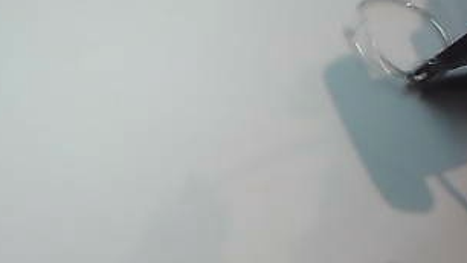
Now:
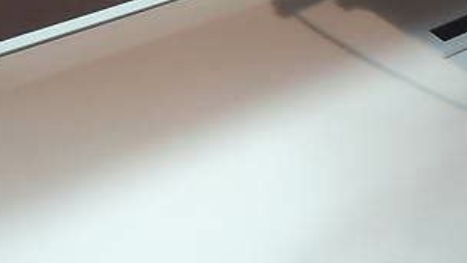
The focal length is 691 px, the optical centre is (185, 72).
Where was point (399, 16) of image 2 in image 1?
out of view
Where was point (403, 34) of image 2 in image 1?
out of view
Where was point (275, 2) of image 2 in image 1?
out of view
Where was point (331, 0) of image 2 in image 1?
out of view
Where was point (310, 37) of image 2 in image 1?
out of view
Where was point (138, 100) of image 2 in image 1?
out of view
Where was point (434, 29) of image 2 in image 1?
out of view
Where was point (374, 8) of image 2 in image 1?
out of view
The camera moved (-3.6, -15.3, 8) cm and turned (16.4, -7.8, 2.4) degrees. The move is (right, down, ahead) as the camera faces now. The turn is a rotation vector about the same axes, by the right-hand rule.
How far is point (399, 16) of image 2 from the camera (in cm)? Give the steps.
Match in image 1: out of view, so can't triangulate
Depth ≈ 54.4 cm
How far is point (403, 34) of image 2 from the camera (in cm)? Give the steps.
Match in image 1: out of view, so can't triangulate
Depth ≈ 52.8 cm
